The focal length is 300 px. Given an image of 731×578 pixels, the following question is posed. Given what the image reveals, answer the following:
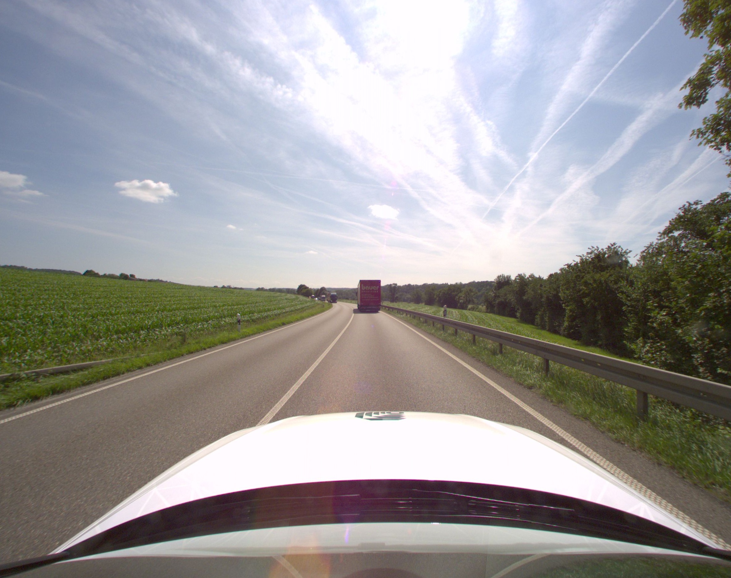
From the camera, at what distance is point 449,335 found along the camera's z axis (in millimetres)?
11108

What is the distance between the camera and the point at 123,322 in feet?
62.9

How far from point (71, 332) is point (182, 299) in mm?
28311

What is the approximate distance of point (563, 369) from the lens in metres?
5.16

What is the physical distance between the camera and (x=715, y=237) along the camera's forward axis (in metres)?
5.04

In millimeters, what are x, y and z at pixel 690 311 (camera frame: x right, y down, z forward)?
(5740, 401, 5058)

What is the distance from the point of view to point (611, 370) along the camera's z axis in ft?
12.6

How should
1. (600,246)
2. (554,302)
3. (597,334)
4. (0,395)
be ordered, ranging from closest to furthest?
(0,395), (597,334), (600,246), (554,302)

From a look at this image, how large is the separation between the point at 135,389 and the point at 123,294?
41618mm

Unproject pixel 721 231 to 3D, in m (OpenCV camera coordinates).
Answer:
(6.10, -0.96, 4.93)

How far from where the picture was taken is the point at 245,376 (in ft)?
20.3

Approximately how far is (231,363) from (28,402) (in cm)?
346

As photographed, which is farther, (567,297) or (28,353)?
(567,297)

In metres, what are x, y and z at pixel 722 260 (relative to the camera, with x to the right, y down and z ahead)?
(5.69, -0.44, 4.57)

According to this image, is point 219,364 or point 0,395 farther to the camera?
point 219,364

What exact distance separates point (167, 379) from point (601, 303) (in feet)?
101

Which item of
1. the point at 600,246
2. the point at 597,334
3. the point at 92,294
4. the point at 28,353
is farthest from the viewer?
the point at 92,294

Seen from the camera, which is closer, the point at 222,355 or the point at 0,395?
the point at 0,395

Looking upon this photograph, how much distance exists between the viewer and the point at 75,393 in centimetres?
537

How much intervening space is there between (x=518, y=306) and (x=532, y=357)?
6434 cm

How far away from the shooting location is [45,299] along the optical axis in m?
27.0

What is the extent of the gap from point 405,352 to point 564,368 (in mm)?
4140

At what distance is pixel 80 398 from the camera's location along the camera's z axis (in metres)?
5.01
